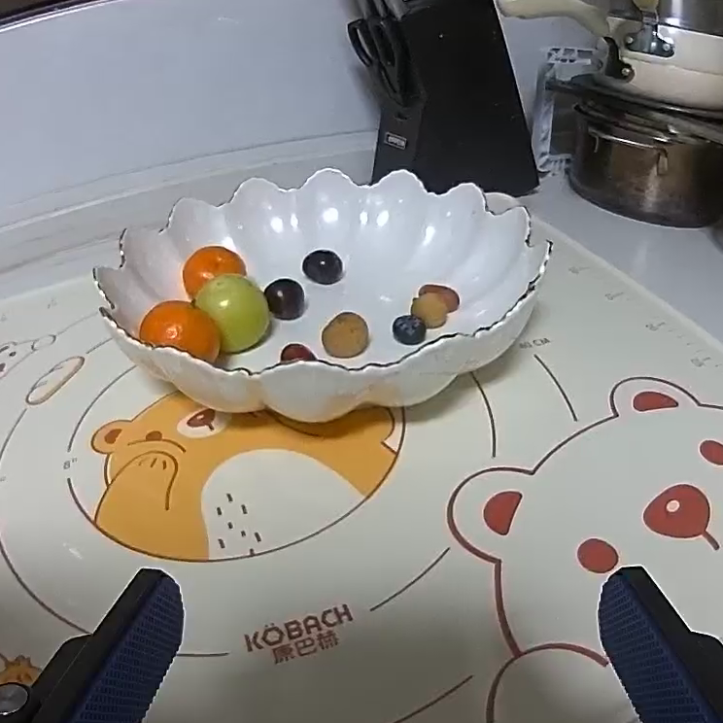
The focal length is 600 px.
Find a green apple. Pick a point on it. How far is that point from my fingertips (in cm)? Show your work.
Where the fingertips would meet: pixel (394, 573), depth ≈ 12.9 cm
Green apple: pixel (234, 312), depth ≈ 35.2 cm
Ahead = object depth - fingertip depth = 35.2 - 12.9 = 22.3 cm
Right of the fingertips ≈ -9.5 cm
Down from the fingertips ≈ -9.4 cm
Distance = √(ahead² + right² + down²) = √(22.3² + (-9.5)² + (-9.4)²) = 26.0 cm
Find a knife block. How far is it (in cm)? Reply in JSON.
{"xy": [449, 89], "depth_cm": 52.2}
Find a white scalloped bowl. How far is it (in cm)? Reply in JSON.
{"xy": [382, 226], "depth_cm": 46.7}
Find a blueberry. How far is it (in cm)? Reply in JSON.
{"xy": [408, 327], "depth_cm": 37.3}
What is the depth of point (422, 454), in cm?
31.4
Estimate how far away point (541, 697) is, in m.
0.206
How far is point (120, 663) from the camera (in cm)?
8.3
